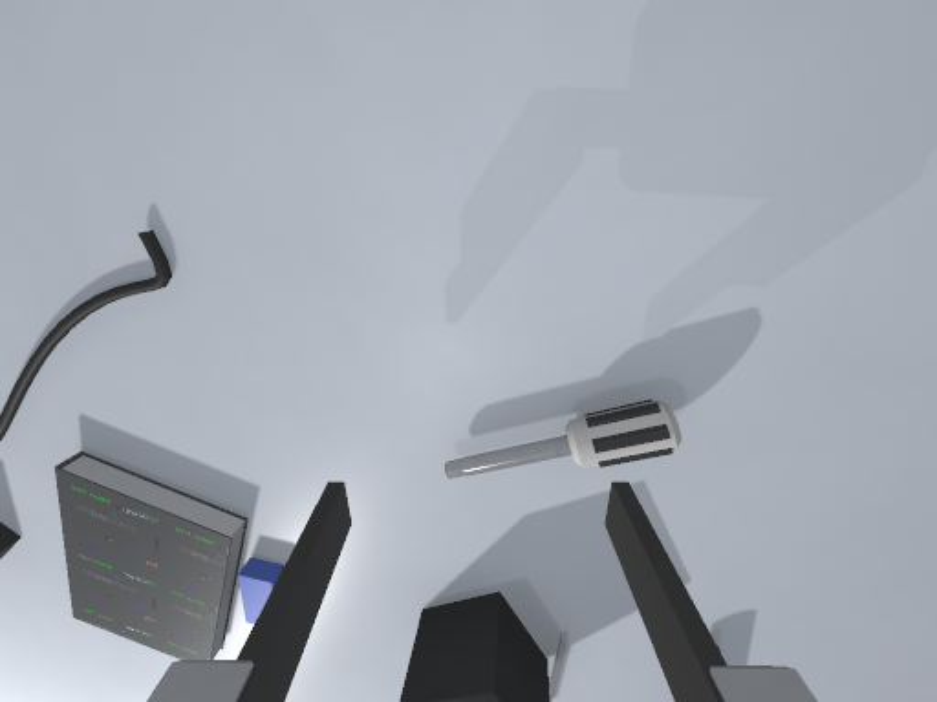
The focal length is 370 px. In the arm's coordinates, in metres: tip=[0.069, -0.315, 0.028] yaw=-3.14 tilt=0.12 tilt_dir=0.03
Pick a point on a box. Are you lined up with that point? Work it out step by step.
Box: pixel (474, 655)
Where the gripper would land: (494, 384)
Error right in the image ≈ -0.006 m
Error up in the image ≈ -0.156 m
Image right, in the arm's axes = (cos(yaw), sin(yaw)) = (cos(-3.14), sin(-3.14)) = (-1.000, -0.002)
Image up, in the arm's axes = (-sin(yaw), cos(yaw)) = (0.002, -1.000)
Move = error right · image right + error up · image up = -0.006 · (-1.000, -0.002) + (-0.156) · (0.002, -1.000) = (0.006, 0.156) m
Goal = tip + move = (0.069, -0.315) + (0.006, 0.156) = (0.075, -0.159) m
Distance to move = √(0.006² + 0.156²) = 0.156 m
Lined up (within 0.02 m)? 0.156 ≥ 0.02, so no
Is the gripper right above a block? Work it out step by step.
Block: pixel (257, 585)
Where the gripper would land: (494, 384)
Error right in the image ≈ -0.157 m
Error up in the image ≈ -0.156 m
Image right, in the arm's axes = (cos(yaw), sin(yaw)) = (cos(-3.14), sin(-3.14)) = (-1.000, -0.002)
Image up, in the arm's axes = (-sin(yaw), cos(yaw)) = (0.002, -1.000)
Move = error right · image right + error up · image up = -0.157 · (-1.000, -0.002) + (-0.156) · (0.002, -1.000) = (0.157, 0.156) m
Goal = tip + move = (0.069, -0.315) + (0.157, 0.156) = (0.226, -0.159) m
Distance to move = √(0.157² + 0.156²) = 0.221 m
Lined up (within 0.02 m)? 0.221 ≥ 0.02, so no
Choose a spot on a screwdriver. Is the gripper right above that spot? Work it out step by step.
Screwdriver: pixel (590, 441)
Where the gripper would land: (494, 384)
Error right in the image ≈ 0.044 m
Error up in the image ≈ -0.014 m
Image right, in the arm's axes = (cos(yaw), sin(yaw)) = (cos(-3.14), sin(-3.14)) = (-1.000, -0.002)
Image up, in the arm's axes = (-sin(yaw), cos(yaw)) = (0.002, -1.000)
Move = error right · image right + error up · image up = 0.044 · (-1.000, -0.002) + (-0.014) · (0.002, -1.000) = (-0.044, 0.014) m
Goal = tip + move = (0.069, -0.315) + (-0.044, 0.014) = (0.025, -0.301) m
Distance to move = √((-0.044)² + 0.014²) = 0.046 m
Lined up (within 0.02 m)? 0.046 ≥ 0.02, so no
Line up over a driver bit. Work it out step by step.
Driver bit: pixel (557, 664)
Where the gripper would land: (494, 384)
Error right in the image ≈ 0.047 m
Error up in the image ≈ -0.212 m
Image right, in the arm's axes = (cos(yaw), sin(yaw)) = (cos(-3.14), sin(-3.14)) = (-1.000, -0.002)
Image up, in the arm's axes = (-sin(yaw), cos(yaw)) = (0.002, -1.000)
Move = error right · image right + error up · image up = 0.047 · (-1.000, -0.002) + (-0.212) · (0.002, -1.000) = (-0.047, 0.212) m
Goal = tip + move = (0.069, -0.315) + (-0.047, 0.212) = (0.022, -0.103) m
Distance to move = √((-0.047)² + 0.212²) = 0.217 m
Already lined up (within 0.02 m)? 0.217 ≥ 0.02, so no
